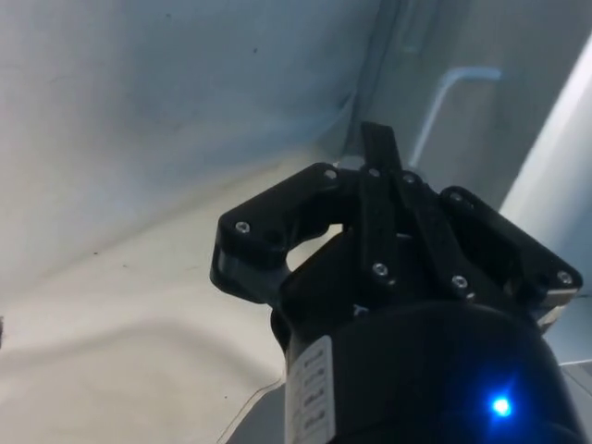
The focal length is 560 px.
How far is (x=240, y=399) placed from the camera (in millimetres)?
782

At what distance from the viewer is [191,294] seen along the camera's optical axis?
58.8 cm

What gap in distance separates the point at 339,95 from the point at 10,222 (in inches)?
12.02

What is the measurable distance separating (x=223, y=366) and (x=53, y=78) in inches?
16.96

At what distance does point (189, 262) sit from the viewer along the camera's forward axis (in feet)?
1.827

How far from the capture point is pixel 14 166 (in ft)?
1.308

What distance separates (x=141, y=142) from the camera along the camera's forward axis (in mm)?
445

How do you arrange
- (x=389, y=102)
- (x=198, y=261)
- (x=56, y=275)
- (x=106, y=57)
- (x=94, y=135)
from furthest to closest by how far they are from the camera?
(x=198, y=261) > (x=389, y=102) > (x=56, y=275) > (x=94, y=135) > (x=106, y=57)

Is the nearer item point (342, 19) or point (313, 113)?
point (342, 19)

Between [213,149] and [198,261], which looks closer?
[213,149]

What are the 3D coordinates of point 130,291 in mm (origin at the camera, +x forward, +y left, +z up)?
(535, 158, -57)

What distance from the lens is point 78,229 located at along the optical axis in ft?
1.508

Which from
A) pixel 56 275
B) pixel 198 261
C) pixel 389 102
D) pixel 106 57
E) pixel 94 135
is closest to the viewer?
pixel 106 57

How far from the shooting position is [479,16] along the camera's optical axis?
1.380 ft

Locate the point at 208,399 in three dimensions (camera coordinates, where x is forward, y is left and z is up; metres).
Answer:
(0.733, 0.116, -0.217)

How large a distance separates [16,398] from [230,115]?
0.332 metres

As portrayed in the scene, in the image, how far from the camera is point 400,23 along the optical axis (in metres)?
0.484

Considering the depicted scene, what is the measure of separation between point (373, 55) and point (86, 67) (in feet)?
0.854

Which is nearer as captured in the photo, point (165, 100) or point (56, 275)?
point (165, 100)

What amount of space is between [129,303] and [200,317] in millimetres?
96

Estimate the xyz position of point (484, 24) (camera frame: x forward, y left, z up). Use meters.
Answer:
(0.417, -0.137, 0.153)

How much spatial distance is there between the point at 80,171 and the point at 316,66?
0.220m

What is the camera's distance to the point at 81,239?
0.468 m
